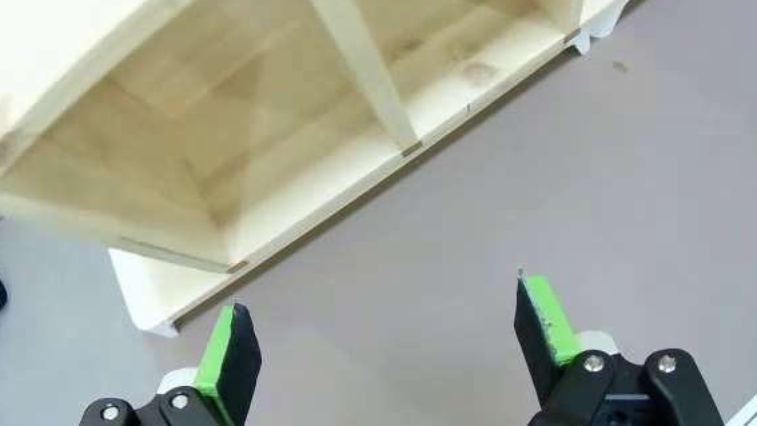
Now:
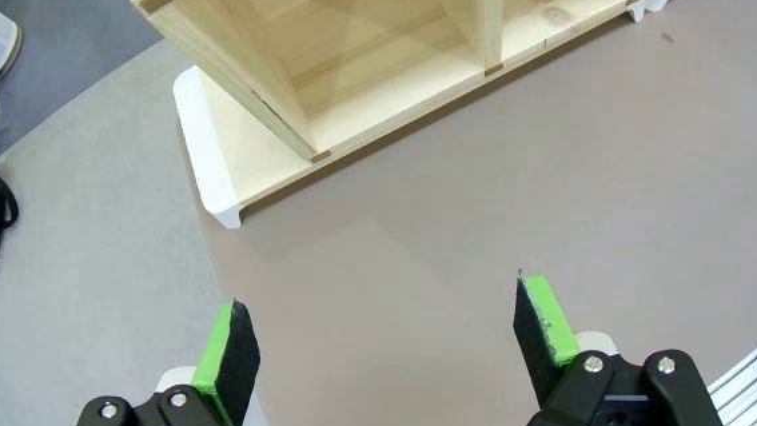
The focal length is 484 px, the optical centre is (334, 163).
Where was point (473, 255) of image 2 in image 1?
[416, 351]
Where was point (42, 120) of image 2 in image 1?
hidden
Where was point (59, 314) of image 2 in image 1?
[58, 394]
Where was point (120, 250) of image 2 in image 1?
[107, 326]
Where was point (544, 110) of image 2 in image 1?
[481, 178]
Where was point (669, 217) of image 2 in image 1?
[637, 279]
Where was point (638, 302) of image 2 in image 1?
hidden
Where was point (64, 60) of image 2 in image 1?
hidden
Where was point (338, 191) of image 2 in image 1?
[268, 293]
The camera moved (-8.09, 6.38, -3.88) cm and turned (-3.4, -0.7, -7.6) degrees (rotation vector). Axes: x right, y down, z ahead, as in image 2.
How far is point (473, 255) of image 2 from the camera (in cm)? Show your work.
In image 1: (416, 351)
Lens distortion: too large to triangulate
Depth: about 46.6 cm
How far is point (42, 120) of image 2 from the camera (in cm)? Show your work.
In image 1: hidden, so can't triangulate
Depth: about 186.7 cm
